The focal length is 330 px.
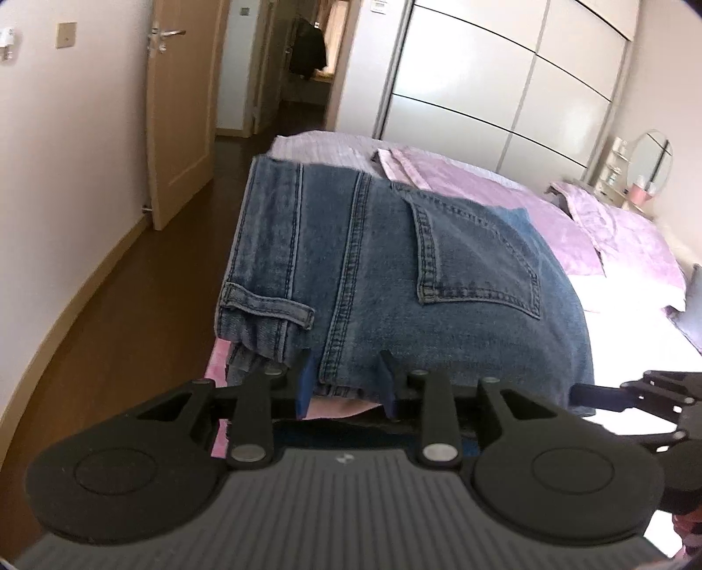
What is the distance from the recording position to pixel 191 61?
1.27 meters

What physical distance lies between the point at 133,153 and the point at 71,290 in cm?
67.2

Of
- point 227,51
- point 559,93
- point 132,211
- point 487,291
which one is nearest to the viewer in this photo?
point 487,291

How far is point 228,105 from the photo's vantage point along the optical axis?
2594 mm

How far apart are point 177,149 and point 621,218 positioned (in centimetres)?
212.6

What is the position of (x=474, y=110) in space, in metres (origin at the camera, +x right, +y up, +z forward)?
(0.858, 1.146, 1.861)

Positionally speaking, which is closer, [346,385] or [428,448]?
[428,448]

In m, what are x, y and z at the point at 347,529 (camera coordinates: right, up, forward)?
(0.000, -0.039, 0.042)

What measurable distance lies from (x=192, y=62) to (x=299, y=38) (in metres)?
2.36

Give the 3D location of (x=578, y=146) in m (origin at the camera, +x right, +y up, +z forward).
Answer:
(1.842, 1.083, 1.965)

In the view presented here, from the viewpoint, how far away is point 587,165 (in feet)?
6.72

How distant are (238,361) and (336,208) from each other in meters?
0.12

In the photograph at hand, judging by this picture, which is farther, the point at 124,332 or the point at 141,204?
the point at 141,204

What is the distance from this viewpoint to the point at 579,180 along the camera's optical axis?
2128 mm

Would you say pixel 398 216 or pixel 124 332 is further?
pixel 124 332

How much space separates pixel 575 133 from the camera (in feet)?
6.25

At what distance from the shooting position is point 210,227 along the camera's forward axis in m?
1.62

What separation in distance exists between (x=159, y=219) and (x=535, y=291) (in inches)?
67.69

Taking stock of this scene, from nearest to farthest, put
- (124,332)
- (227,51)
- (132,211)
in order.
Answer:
(124,332)
(132,211)
(227,51)

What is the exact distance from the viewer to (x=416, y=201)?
244 mm

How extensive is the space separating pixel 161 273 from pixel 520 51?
97.84 inches

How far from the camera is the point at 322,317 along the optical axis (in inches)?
6.59

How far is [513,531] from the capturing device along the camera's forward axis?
1.46 inches
